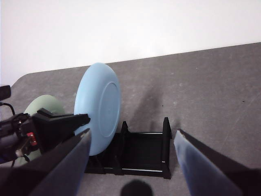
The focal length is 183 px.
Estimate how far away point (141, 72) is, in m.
0.74
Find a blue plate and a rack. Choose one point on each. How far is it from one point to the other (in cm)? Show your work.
Blue plate: pixel (100, 108), depth ≈ 37.0 cm
Rack: pixel (142, 153), depth ≈ 48.0 cm
Gap across the image ≈ 15.4 cm
Depth gap = 48.0 − 37.0 = 11.0 cm
Straight-line distance = √(gap across the image² + depth gap²) = √(15.4² + 11.0²) = 18.9 cm
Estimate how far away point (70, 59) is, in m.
0.91
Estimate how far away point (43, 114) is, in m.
0.33
